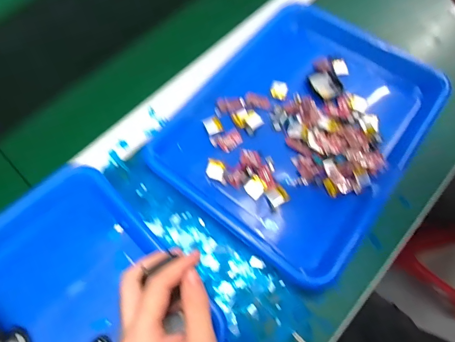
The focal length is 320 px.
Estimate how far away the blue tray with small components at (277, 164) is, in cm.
40.6
